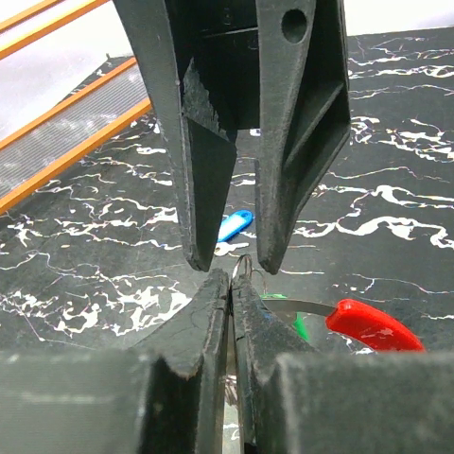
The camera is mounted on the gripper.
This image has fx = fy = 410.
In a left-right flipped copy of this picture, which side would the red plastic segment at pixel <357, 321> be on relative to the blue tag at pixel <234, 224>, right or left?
Left

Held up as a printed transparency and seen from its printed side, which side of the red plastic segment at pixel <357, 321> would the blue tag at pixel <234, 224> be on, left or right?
Left

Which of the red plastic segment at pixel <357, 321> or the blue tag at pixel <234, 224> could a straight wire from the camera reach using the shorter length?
The red plastic segment

